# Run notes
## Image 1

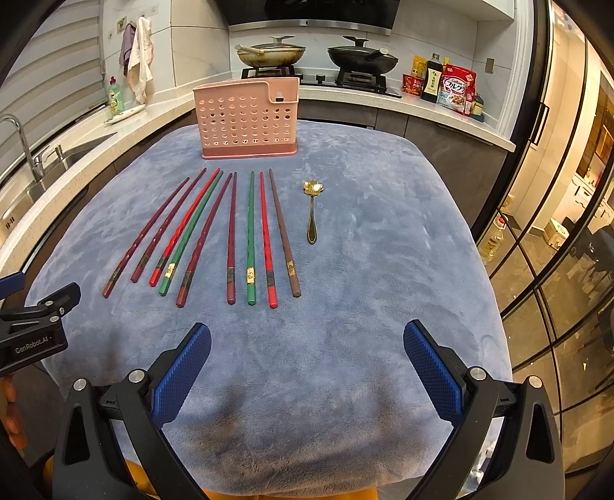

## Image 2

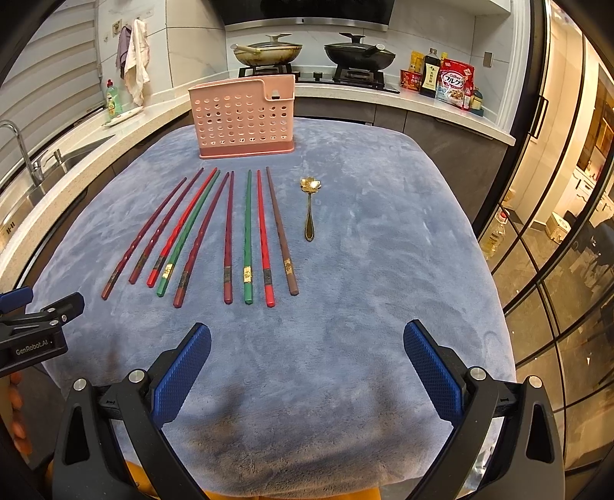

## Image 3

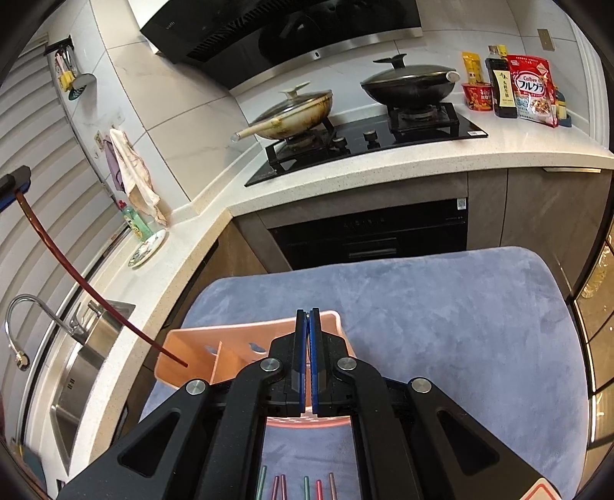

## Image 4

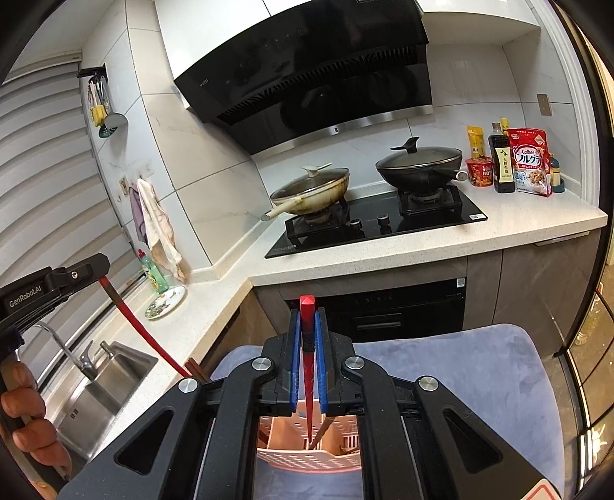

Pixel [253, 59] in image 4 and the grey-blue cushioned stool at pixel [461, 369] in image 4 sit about one hundred one centimetres from each other.
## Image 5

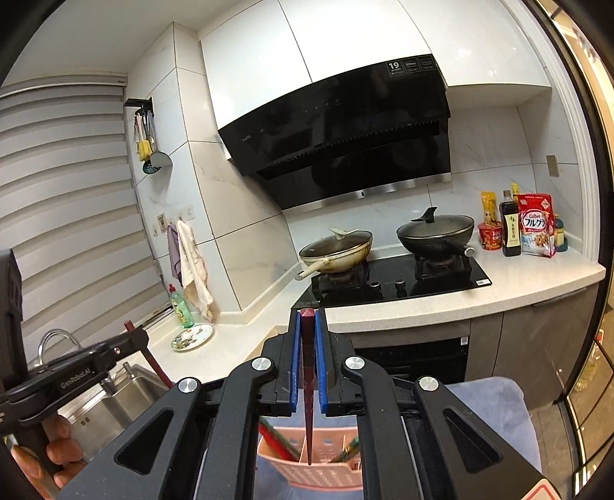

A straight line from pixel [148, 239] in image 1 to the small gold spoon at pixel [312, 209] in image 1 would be twenty-two centimetres long.
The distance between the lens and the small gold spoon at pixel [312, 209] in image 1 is thirty-one centimetres.
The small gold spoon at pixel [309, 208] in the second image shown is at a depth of thirty centimetres.
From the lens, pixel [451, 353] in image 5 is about sixty-five centimetres away.
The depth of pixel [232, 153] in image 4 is one hundred centimetres.
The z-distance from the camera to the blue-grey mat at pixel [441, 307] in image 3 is twenty-eight centimetres.
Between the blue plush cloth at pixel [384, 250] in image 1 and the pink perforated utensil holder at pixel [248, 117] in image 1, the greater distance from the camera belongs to the pink perforated utensil holder.
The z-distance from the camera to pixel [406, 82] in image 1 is ninety centimetres.
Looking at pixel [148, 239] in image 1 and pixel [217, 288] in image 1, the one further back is pixel [148, 239] in image 1.
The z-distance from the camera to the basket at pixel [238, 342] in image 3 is twenty-one centimetres.
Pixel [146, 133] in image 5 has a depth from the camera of seventy-four centimetres.
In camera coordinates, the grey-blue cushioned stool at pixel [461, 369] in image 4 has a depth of thirty-one centimetres.
